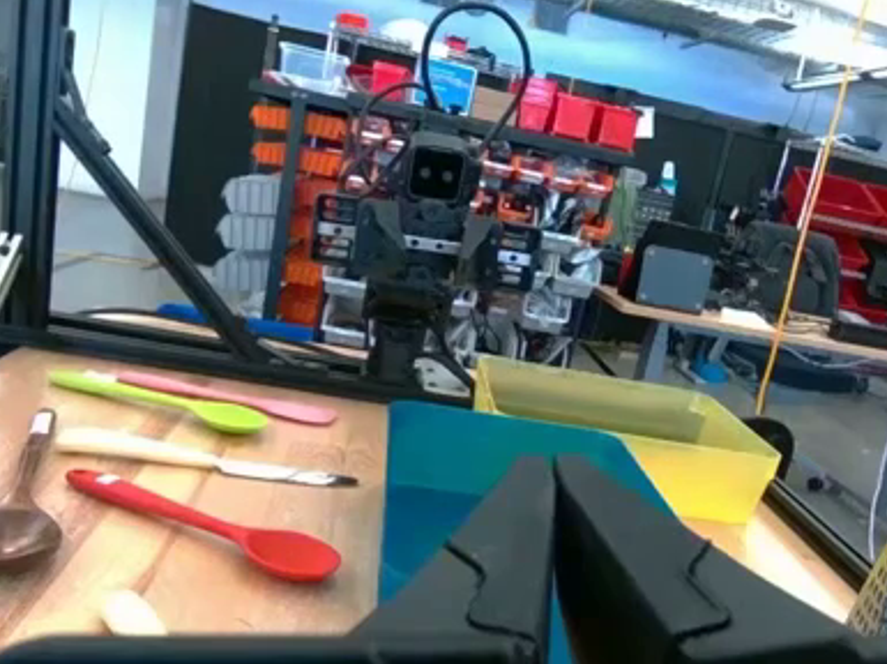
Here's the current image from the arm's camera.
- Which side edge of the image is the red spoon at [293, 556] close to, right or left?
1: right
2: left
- 2
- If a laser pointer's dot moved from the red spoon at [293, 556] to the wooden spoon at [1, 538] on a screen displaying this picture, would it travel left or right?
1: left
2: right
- 1
